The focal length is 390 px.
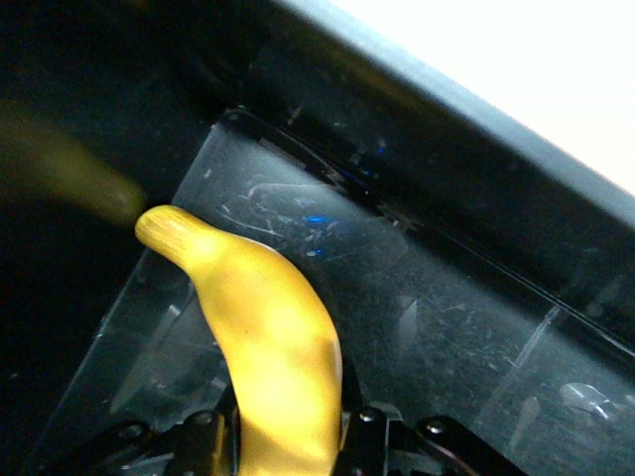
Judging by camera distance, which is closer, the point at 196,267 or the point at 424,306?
the point at 196,267

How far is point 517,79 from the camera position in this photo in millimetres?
146

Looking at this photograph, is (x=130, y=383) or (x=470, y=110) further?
(x=130, y=383)

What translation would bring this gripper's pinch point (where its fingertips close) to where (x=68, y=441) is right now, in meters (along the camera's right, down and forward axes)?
(-0.100, 0.026, 0.004)

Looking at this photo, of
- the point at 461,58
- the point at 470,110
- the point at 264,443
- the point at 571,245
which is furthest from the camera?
the point at 461,58

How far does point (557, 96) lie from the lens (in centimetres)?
14.6

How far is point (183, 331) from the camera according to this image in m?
0.160

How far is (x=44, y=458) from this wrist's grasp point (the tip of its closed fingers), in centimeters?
11.7

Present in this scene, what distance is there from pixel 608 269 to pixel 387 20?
0.114 meters

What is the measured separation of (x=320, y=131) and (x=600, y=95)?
112 mm

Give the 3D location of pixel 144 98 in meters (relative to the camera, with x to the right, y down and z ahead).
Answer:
(-0.047, -0.039, 0.102)

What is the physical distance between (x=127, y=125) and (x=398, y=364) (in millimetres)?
129

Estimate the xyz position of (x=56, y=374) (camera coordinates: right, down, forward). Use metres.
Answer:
(-0.102, 0.051, 0.147)

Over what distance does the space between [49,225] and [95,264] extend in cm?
3.4

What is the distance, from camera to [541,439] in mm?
161

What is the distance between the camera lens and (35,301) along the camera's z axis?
0.363 ft

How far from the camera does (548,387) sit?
15.8 cm

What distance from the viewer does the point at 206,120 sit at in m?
0.141

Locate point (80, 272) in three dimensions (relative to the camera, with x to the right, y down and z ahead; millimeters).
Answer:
(-77, 10, 123)

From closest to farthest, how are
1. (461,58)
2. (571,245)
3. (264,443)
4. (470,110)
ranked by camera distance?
(470,110) → (571,245) → (264,443) → (461,58)

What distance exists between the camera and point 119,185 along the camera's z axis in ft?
0.376

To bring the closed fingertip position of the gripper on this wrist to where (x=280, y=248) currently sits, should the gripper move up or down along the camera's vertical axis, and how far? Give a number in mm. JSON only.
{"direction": "up", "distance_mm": 60}

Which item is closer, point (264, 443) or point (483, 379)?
point (264, 443)

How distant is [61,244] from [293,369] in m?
0.075

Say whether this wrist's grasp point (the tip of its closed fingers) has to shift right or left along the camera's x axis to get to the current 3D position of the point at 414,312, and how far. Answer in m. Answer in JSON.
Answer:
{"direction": "right", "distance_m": 0.048}

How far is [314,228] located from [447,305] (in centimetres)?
6.2

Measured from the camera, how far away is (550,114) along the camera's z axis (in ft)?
0.482
